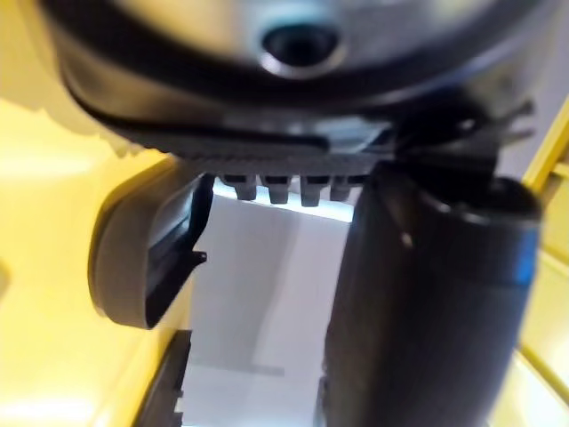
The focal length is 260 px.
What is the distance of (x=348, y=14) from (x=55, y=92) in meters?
0.192

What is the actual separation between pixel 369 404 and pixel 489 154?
0.050m

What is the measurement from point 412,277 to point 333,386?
0.037 metres

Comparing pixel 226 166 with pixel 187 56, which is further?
pixel 226 166

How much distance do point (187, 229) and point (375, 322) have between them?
1.122 ft

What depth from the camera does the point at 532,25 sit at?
39mm

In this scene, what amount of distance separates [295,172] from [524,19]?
0.052 meters

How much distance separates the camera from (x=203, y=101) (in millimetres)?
46

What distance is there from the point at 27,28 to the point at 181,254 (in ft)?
0.821

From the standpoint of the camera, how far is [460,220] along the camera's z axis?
0.117ft

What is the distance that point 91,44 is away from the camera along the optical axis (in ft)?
0.124

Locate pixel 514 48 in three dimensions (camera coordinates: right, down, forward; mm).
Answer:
(35, -29, 41)

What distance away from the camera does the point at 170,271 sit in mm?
305

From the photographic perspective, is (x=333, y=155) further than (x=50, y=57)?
No

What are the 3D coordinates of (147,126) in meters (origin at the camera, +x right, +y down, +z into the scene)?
(-0.030, -0.020, 0.053)

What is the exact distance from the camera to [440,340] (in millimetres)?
38

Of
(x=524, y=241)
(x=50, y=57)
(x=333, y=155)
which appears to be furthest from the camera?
(x=50, y=57)

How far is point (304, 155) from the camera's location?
0.063 meters

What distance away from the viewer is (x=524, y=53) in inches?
1.67

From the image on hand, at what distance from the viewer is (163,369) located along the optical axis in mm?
461

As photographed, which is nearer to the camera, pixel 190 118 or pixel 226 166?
pixel 190 118

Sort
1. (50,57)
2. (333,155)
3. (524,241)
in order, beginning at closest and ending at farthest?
1. (524,241)
2. (333,155)
3. (50,57)

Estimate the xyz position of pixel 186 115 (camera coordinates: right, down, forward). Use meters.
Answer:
(-0.020, -0.021, 0.049)
